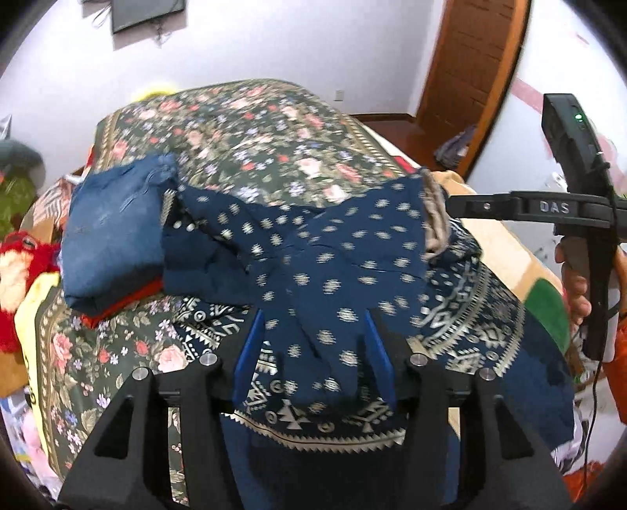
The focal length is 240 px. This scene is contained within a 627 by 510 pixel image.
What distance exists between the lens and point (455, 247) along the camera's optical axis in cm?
29.7

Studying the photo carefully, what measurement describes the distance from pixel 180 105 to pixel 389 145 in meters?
0.603

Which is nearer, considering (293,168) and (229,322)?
(229,322)

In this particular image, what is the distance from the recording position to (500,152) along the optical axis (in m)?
0.858

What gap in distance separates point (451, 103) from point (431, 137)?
1.297ft

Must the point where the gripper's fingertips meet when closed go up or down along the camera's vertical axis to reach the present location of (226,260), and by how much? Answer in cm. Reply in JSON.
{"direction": "up", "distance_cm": 2.7}

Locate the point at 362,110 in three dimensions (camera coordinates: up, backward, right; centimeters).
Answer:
(117.4, -170.2, 39.1)

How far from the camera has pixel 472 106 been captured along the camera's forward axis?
1.291 metres

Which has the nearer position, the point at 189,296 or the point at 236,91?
the point at 189,296

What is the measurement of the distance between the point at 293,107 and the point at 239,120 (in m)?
0.140

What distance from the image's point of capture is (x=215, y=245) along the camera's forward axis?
0.253 m

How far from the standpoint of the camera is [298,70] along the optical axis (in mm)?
1211

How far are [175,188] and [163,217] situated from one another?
0.118 feet

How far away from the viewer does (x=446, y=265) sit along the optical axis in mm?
284

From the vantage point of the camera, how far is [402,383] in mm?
67

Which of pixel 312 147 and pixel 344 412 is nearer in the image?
pixel 344 412

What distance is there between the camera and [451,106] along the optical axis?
4.795 ft

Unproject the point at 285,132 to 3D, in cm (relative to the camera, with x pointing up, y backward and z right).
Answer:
(27.7, -49.7, -6.6)

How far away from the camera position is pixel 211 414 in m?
0.051

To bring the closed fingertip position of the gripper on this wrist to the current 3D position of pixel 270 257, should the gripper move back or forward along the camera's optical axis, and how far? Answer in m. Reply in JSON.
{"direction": "forward", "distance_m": 0.120}

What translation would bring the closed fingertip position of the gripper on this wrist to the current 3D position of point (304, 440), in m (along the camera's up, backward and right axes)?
(-0.112, -0.016, -0.008)

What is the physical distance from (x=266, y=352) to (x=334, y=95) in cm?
180.3

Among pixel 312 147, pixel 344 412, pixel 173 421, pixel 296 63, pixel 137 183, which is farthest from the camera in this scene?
pixel 296 63

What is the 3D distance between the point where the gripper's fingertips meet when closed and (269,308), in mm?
102

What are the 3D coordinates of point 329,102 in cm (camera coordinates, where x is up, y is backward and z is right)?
(111.0, -152.2, 10.7)

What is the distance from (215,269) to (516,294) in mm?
430

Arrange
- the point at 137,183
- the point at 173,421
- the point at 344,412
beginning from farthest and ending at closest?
the point at 137,183 → the point at 173,421 → the point at 344,412
